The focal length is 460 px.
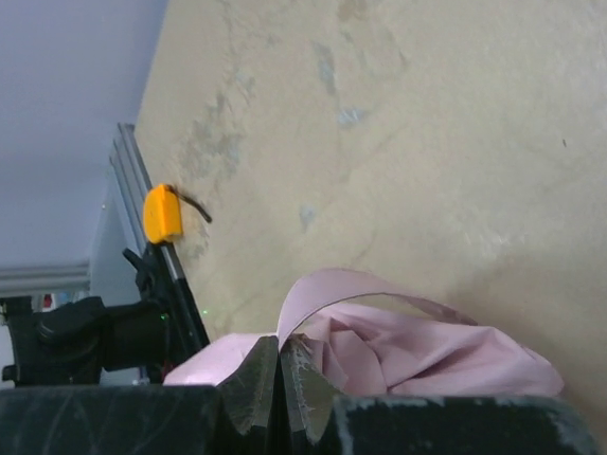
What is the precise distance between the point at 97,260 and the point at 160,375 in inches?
12.61

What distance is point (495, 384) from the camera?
174mm

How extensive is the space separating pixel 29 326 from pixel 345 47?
13.14 inches

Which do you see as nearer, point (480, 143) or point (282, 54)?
point (480, 143)

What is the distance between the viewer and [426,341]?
0.195m

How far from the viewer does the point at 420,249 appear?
8.99 inches

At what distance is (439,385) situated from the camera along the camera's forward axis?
185mm

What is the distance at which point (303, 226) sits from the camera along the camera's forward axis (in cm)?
30.2

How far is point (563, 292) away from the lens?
0.576 feet

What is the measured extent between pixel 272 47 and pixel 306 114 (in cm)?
6.9

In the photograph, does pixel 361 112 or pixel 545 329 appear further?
pixel 361 112

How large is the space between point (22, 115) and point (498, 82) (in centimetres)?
54.6

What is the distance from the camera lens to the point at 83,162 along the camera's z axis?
2.041 feet

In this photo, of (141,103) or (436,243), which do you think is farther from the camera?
(141,103)

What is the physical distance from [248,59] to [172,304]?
0.811ft

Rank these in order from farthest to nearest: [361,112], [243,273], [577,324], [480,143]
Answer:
[243,273] → [361,112] → [480,143] → [577,324]

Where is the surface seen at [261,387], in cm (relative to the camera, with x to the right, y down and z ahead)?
(-0.9, 3.3, 9.3)

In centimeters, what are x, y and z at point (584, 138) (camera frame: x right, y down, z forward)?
(10.1, -3.2, 16.9)

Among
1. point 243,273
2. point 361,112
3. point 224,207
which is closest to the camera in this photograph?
point 361,112

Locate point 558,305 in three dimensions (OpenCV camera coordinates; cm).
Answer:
(9.6, 2.9, 17.6)

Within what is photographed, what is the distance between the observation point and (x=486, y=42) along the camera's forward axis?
0.198 m

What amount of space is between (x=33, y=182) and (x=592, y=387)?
656mm

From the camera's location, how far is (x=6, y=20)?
45.4 centimetres
